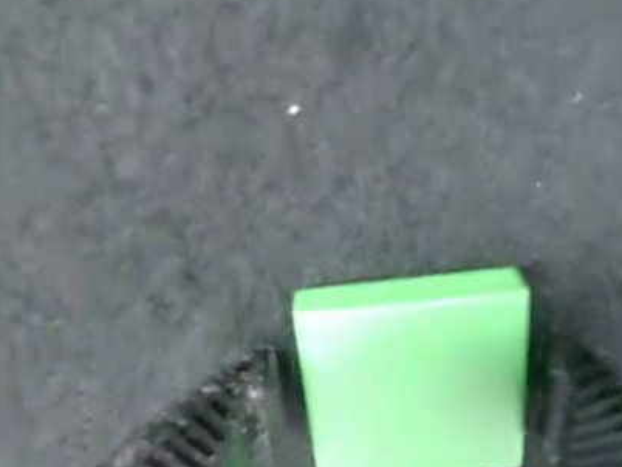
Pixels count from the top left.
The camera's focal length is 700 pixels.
Q1. The green square at x=412, y=374 — depth?
A1. 11.3 centimeters

Q2. The spot at x=127, y=342 — depth?
A2. 11.9 centimeters

Q3. The spot at x=434, y=152 — depth?
A3. 10.7 centimeters

Q4. The spot at x=427, y=308 — depth?
A4. 11.0 centimeters

Q5. The spot at x=483, y=53 — depth?
A5. 10.2 centimeters

